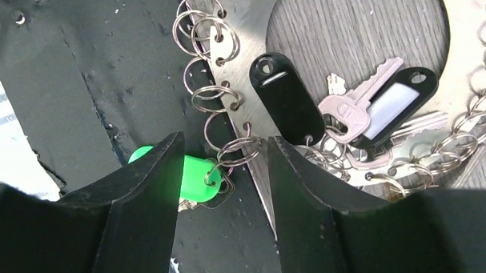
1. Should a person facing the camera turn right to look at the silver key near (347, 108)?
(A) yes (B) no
B
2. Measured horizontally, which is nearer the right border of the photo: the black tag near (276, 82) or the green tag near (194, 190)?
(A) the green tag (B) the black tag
B
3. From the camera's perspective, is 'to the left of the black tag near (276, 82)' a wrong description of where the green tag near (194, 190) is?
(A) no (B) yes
A
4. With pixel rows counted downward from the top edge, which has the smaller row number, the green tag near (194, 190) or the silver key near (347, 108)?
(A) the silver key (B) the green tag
A
